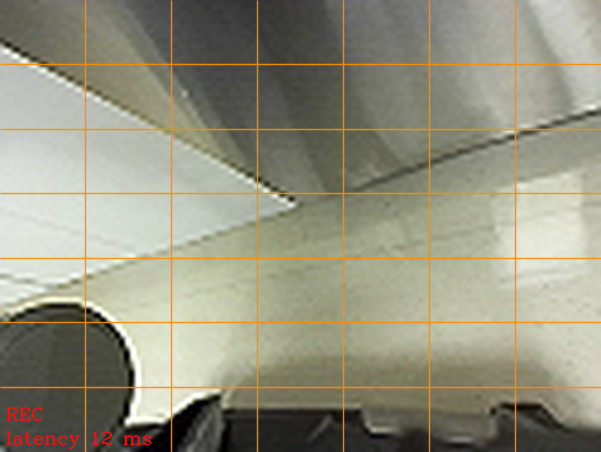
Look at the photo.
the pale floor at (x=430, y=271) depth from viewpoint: 74.7 centimetres.
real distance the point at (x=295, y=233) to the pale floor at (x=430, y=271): 30.9 centimetres.
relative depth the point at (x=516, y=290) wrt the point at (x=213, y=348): -31.8 centimetres.
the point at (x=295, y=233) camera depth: 94.0 centimetres.
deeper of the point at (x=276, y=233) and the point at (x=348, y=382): The point at (x=276, y=233).
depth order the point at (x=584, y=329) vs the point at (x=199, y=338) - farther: The point at (x=199, y=338).
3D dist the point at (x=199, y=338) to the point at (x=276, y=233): 31.7 centimetres.
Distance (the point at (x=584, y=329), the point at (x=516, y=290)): 9.8 centimetres.
